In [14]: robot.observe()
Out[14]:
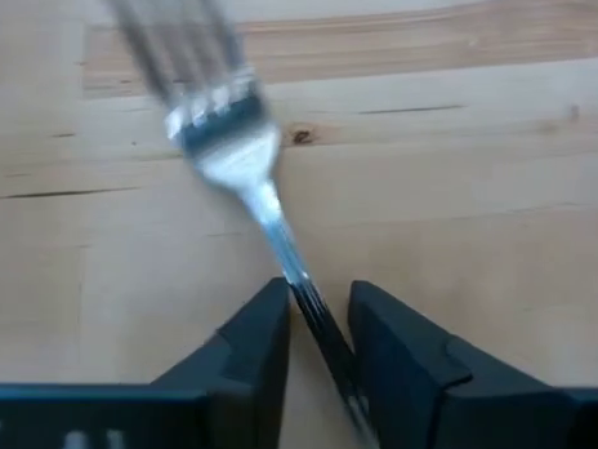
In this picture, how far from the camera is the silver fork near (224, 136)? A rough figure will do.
111 mm
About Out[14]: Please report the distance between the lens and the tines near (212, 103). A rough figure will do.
113 mm
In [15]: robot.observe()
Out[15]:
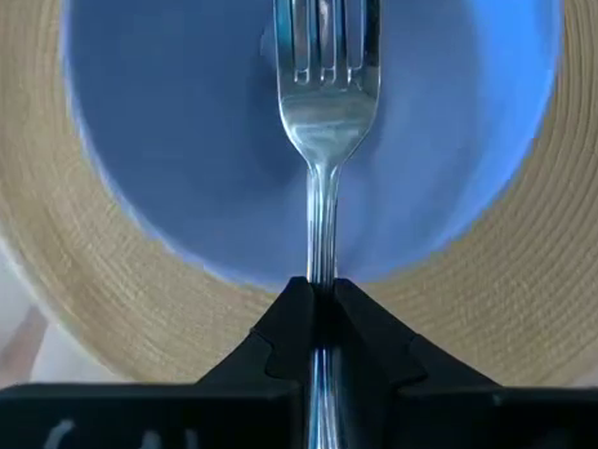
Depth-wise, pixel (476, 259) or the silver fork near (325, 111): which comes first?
The silver fork near (325, 111)
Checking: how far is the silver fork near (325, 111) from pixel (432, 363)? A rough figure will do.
69 mm
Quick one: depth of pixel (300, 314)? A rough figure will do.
82 mm
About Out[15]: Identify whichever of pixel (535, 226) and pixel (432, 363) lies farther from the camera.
Pixel (535, 226)
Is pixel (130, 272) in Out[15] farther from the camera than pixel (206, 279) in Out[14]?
Yes
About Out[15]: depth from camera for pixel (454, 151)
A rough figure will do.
162 mm
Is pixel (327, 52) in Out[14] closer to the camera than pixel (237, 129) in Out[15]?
Yes
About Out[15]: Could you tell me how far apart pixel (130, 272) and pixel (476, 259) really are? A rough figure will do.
188 mm
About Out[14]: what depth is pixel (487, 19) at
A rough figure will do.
129 mm
